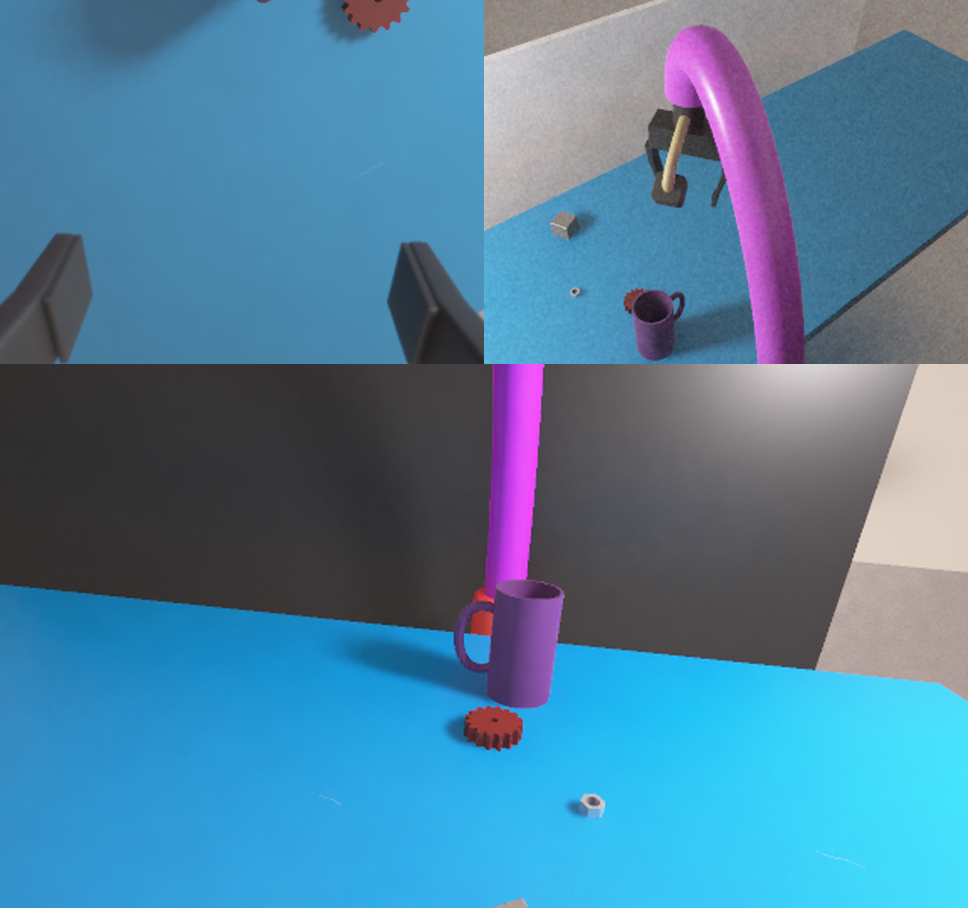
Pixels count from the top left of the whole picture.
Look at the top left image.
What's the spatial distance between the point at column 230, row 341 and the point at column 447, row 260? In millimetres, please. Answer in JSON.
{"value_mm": 260}
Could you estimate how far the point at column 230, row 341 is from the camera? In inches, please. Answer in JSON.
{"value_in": 22.4}
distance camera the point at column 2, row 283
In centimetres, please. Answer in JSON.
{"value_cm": 52.4}
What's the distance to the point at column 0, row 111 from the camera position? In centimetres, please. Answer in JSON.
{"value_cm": 41.4}
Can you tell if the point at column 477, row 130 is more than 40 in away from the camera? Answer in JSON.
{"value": false}
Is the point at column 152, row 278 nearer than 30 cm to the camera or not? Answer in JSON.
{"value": false}
